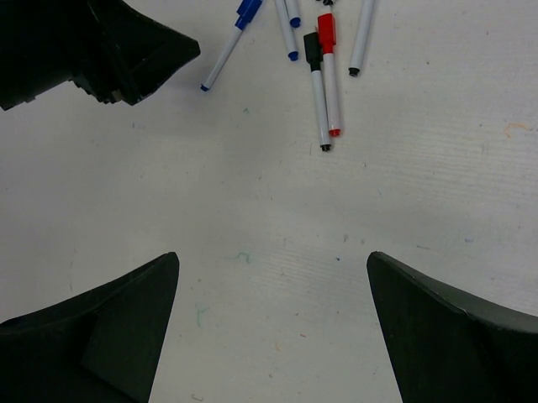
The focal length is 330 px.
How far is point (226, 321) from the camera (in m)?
0.350
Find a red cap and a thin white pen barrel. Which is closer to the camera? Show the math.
Red cap: pixel (325, 20), depth ≈ 28.2 cm
Thin white pen barrel: pixel (236, 35), depth ≈ 33.0 cm
Comparison: 28.2 < 33.0
Closer to the camera: red cap
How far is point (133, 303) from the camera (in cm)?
10.2
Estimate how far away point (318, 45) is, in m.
0.287
